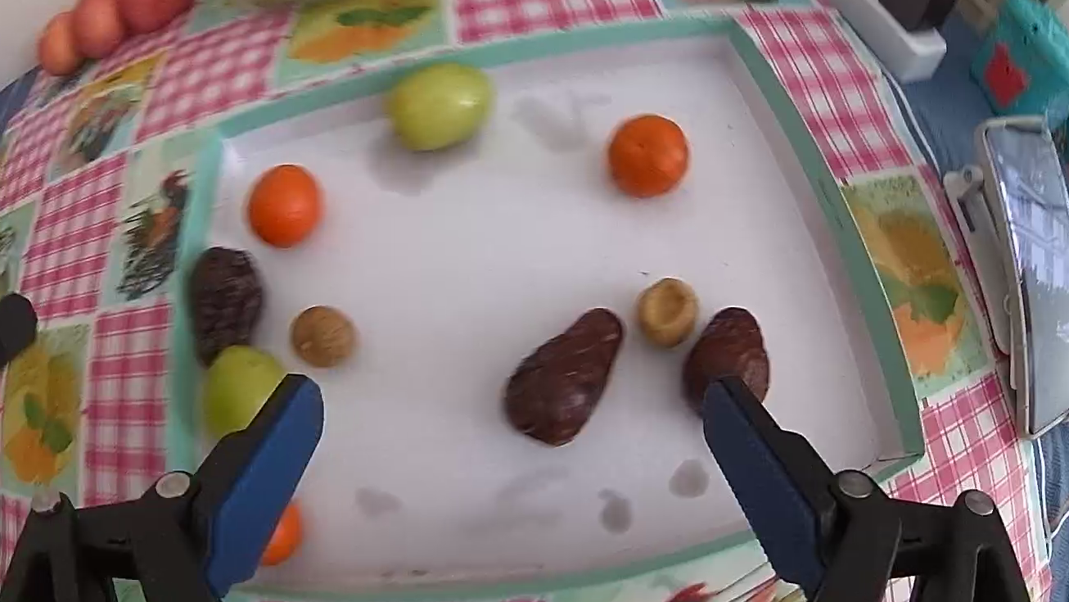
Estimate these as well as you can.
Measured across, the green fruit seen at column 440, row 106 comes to 0.05 metres.
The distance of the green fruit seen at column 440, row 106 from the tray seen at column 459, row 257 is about 0.07 metres.
